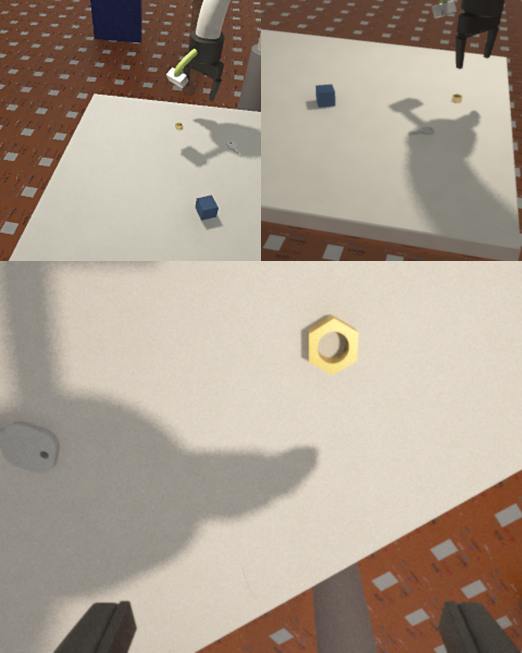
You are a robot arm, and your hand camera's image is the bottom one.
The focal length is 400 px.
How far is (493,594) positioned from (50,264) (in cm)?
164.5

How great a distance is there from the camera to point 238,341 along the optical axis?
170mm

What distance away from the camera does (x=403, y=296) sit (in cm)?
15.8

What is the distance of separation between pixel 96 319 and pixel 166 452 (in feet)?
0.210

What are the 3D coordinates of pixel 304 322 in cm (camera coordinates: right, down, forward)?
(1.8, -5.5, 16.5)

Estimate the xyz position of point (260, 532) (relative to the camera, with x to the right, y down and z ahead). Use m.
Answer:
(0.000, 0.040, 0.217)

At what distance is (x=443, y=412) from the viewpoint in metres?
0.180

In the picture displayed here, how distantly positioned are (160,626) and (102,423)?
0.446 feet

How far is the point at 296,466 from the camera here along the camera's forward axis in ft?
0.646

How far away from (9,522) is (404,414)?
0.680 feet

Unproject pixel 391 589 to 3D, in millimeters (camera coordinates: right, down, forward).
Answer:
(464, 472, 1413)

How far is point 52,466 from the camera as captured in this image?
0.653ft

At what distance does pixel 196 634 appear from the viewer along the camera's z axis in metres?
0.257

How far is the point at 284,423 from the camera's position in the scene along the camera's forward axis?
0.186 meters

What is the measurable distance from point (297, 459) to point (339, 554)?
6.4 cm

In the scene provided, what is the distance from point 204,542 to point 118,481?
55mm

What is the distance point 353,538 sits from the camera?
216 mm

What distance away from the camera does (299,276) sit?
0.515 ft
